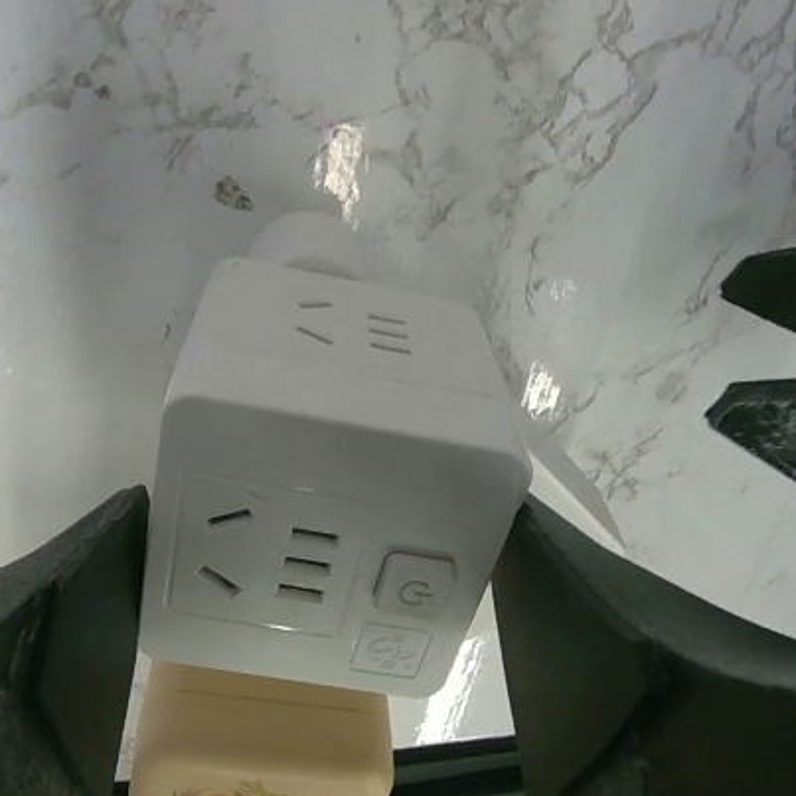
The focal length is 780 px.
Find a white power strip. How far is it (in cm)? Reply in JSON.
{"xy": [342, 467], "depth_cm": 11.8}
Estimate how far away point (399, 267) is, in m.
0.22
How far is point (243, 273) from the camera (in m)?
0.15
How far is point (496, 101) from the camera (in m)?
0.20
